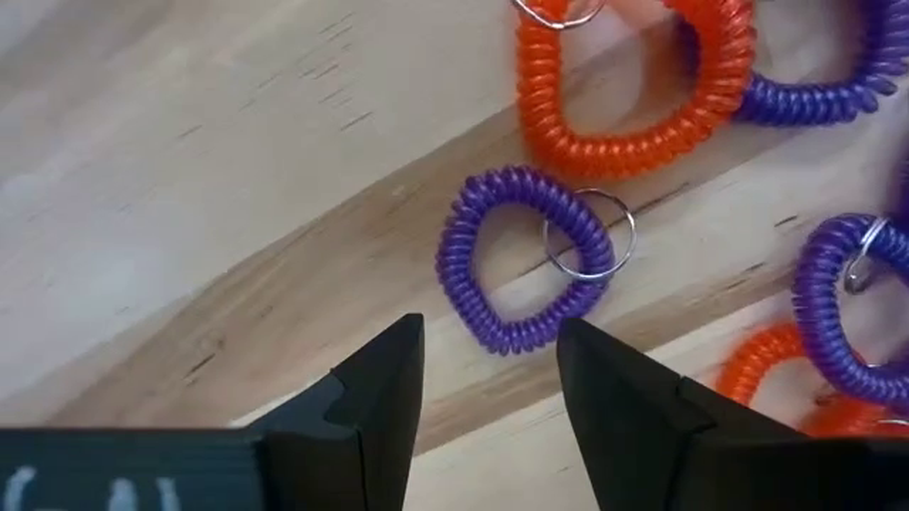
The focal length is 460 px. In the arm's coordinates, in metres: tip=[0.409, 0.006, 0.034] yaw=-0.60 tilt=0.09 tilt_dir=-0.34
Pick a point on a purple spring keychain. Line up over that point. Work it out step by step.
Purple spring keychain: at (513, 185)
Going straight down, the gripper lands at: (488, 305)
Gap right in the picture ≈ 0.005 m
Gap up in the picture ≈ 0.034 m
Picture right, in the arm's axes = (cos(yaw), sin(yaw)) = (cos(-0.60), sin(-0.60)) = (0.825, -0.565)
Picture up, in the arm's axes = (-sin(yaw), cos(yaw)) = (0.565, 0.825)
Move = gap right × picture right + gap up × picture up = 0.005 × (0.825, -0.565) + 0.034 × (0.565, 0.825) = (0.023, 0.025) m
Target = tip + move = (0.409, 0.006) + (0.023, 0.025) = (0.432, 0.031) m
Length of the move = √(0.023² + 0.025²) = 0.034 m
Lined up before the move (within 0.02 m)? 0.034 ≥ 0.02, so no
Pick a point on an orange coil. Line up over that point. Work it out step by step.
Orange coil: at (619, 156)
Going straight down, the gripper lands at: (488, 305)
Gap right in the picture ≈ 0.029 m
Gap up in the picture ≈ 0.041 m
Picture right, in the arm's axes = (cos(yaw), sin(yaw)) = (cos(-0.60), sin(-0.60)) = (0.825, -0.565)
Picture up, in the arm's axes = (-sin(yaw), cos(yaw)) = (0.565, 0.825)
Move = gap right × picture right + gap up × picture up = 0.029 × (0.825, -0.565) + 0.041 × (0.565, 0.825) = (0.047, 0.017) m
Target = tip + move = (0.409, 0.006) + (0.047, 0.017) = (0.456, 0.023) m
Length of the move = √(0.047² + 0.017²) = 0.050 m
Lined up before the move (within 0.02 m)? 0.050 ≥ 0.02, so no
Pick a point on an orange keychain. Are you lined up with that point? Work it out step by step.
Orange keychain: at (847, 418)
Going straight down, the gripper lands at: (488, 305)
Gap right in the picture ≈ 0.115 m
Gap up in the picture ≈ -0.042 m
Picture right, in the arm's axes = (cos(yaw), sin(yaw)) = (cos(-0.60), sin(-0.60)) = (0.825, -0.565)
Picture up, in the arm's axes = (-sin(yaw), cos(yaw)) = (0.565, 0.825)
Move = gap right × picture right + gap up × picture up = 0.115 × (0.825, -0.565) + (-0.042) × (0.565, 0.825) = (0.071, -0.100) m
Target = tip + move = (0.409, 0.006) + (0.071, -0.100) = (0.480, -0.094) m
Length of the move = √(0.071² + (-0.100)²) = 0.123 m
Lined up (within 0.02 m)? 0.123 ≥ 0.02, so no
